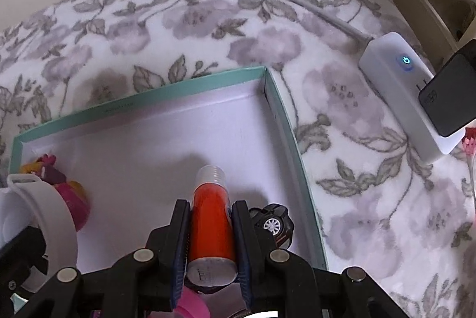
The distance separating the floral bedspread at (x=394, y=215) and the white power strip at (x=392, y=66) is roughly 4.6 inches.
Width-wise, the orange bottle at (x=211, y=260) comes in at 0.7 inches.
The depth at the orange bottle at (x=211, y=260) is 3.5 inches.
